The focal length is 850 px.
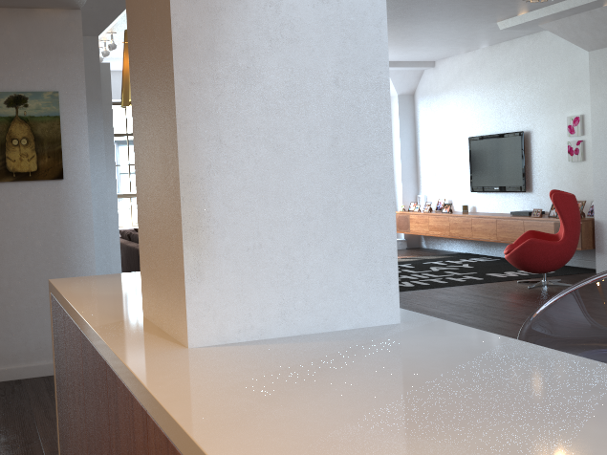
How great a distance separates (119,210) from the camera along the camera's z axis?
13029mm

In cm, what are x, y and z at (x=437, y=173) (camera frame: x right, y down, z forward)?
(213, -86, 1355)

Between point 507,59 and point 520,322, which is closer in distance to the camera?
point 520,322

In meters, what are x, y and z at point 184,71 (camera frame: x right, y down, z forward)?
(-0.30, -0.39, 2.10)

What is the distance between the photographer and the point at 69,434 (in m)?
3.41

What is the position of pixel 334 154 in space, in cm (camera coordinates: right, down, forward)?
(8, -20, 226)

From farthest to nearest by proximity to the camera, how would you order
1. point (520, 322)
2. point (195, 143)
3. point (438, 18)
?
1. point (438, 18)
2. point (520, 322)
3. point (195, 143)

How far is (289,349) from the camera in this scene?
2.07m

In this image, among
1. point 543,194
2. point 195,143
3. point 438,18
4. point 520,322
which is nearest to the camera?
point 195,143

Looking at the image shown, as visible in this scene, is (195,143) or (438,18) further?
(438,18)

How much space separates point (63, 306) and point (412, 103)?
11.4m

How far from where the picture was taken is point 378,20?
2294 millimetres

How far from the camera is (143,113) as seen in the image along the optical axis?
2.47 m

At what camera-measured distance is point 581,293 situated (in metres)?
2.38

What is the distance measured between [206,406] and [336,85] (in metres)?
1.02

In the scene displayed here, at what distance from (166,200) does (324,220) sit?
16.7 inches

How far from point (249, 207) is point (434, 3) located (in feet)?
23.2

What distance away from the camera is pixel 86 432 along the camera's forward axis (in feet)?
9.29

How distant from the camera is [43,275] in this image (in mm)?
5767

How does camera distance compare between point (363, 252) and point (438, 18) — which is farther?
point (438, 18)

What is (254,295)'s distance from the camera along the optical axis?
219 cm

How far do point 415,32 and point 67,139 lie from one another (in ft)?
19.1

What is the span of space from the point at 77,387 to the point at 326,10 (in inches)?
63.7
